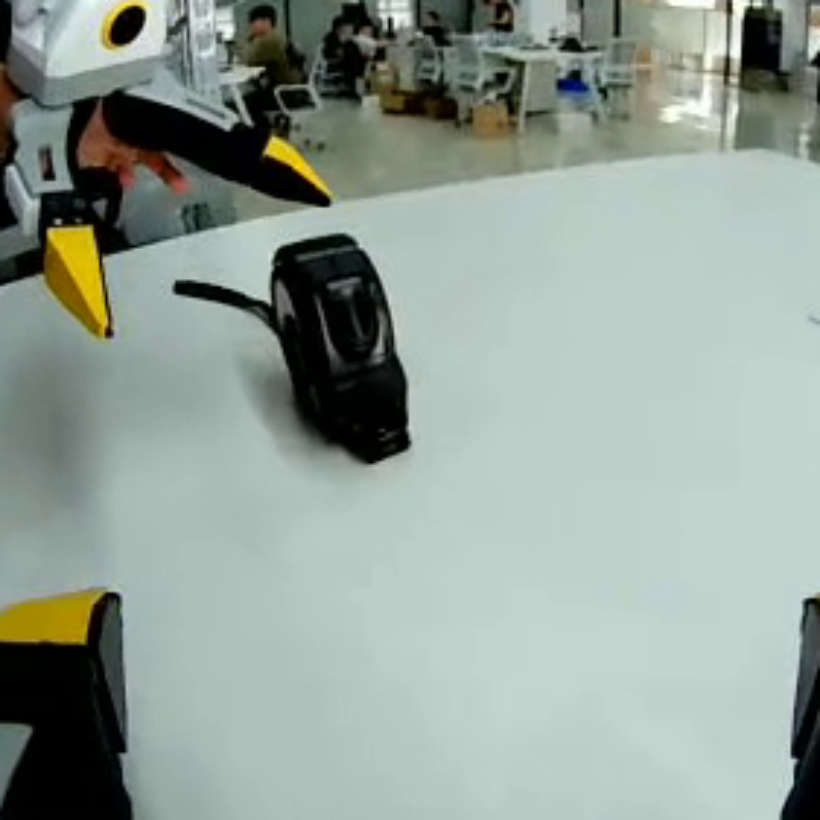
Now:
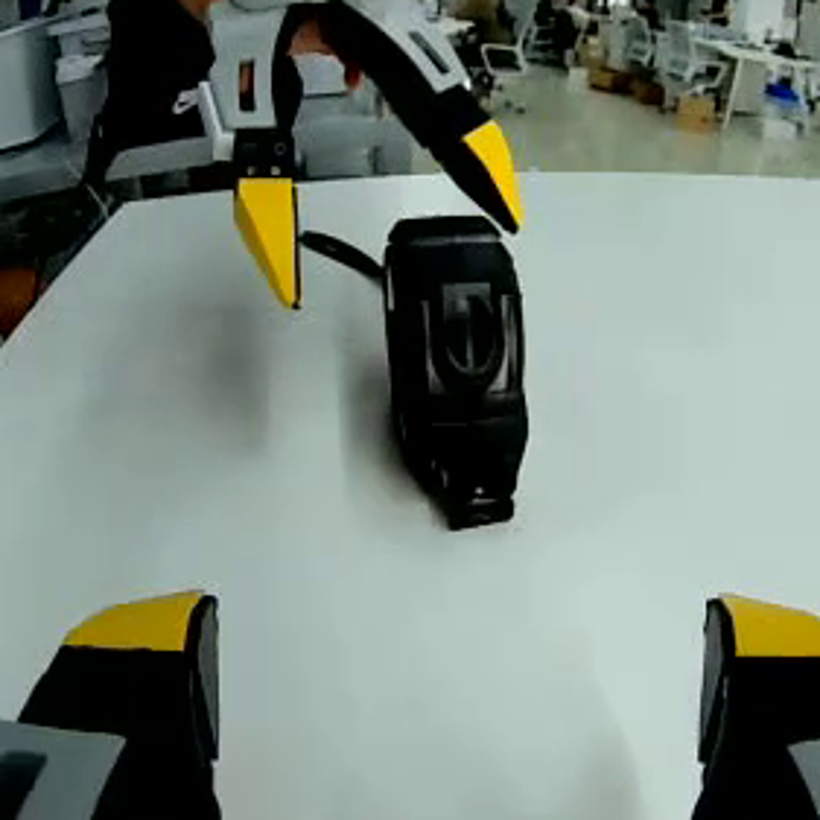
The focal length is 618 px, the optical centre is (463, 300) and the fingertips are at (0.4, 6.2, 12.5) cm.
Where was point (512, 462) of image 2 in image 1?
[400, 406]
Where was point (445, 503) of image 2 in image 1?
[357, 446]
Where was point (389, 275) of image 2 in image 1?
[276, 293]
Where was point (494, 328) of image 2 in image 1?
[369, 307]
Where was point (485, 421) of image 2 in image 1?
[373, 378]
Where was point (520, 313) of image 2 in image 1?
[383, 295]
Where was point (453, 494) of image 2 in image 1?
[365, 436]
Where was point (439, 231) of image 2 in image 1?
[314, 248]
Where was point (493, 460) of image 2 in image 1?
[387, 407]
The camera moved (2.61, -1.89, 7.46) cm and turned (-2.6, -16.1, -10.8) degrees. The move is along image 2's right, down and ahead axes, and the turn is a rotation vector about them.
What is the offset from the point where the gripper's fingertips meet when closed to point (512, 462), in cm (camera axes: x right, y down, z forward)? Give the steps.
Match in image 1: (400, 406)
Lens distortion: small
Corrected for the turn = (400, 406) rotated by (2.6, 16.1, 10.8) degrees = (558, 381)
Disparity in y = 381 - 462 = -81 px
Pixels from centre = 381 - 300 = 81 px
Depth = (focal length * move down - pixels from centre * move ahead) / disparity = (618 * (-1.89) - 81 * 7.46) / (-81) = (-1168.02 - 604.26) / (-81) = -1772.28 / (-81) = 21.9 cm
Right of the camera: about 1.8 cm
Down from the camera: about 5.9 cm
From the fingertips = (right, down, depth) - fingertips = (1.8, 5.9, 21.9) - (0.4, 6.2, 12.5) = (1.4, -0.3, 9.4) cm
Between the fingers? no
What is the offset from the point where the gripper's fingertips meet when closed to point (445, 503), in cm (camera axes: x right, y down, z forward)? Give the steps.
Match in image 1: (357, 446)
Lens distortion: small
Corrected for the turn = (357, 446) rotated by (2.6, 16.1, 10.8) degrees = (509, 409)
Disparity in y = 409 - 503 = -94 px
Pixels from centre = 409 - 300 = 109 px
Depth = (focal length * move down - pixels from centre * move ahead) / disparity = (618 * (-1.89) - 109 * 7.46) / (-94) = (-1168.02 - 813.14) / (-94) = -1981.16 / (-94) = 21.1 cm
Right of the camera: about -0.6 cm
Down from the camera: about 7.2 cm
From the fingertips = (right, down, depth) - fingertips = (-0.6, 7.2, 21.1) - (0.4, 6.2, 12.5) = (-1.0, 1.0, 8.6) cm
Between the fingers? no
